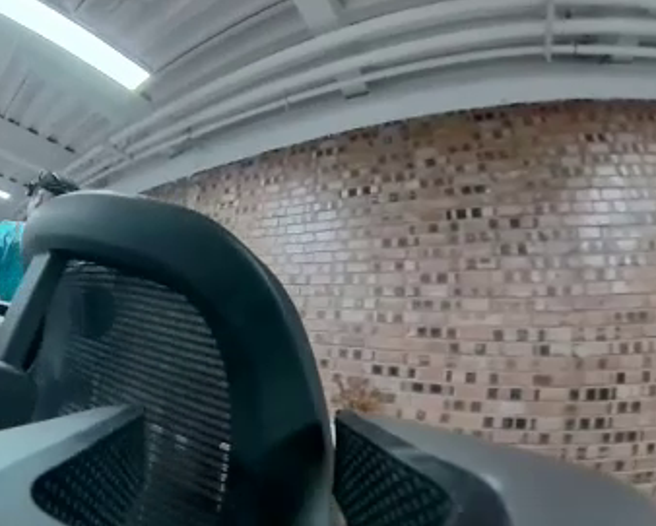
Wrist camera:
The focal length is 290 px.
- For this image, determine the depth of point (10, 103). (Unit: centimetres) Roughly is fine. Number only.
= 150
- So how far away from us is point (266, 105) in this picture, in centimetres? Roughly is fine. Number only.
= 167
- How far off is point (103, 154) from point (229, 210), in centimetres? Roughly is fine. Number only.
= 144
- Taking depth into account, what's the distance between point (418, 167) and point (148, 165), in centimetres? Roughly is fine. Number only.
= 237
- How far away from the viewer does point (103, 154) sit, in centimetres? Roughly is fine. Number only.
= 201
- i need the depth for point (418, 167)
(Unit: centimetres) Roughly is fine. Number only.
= 155
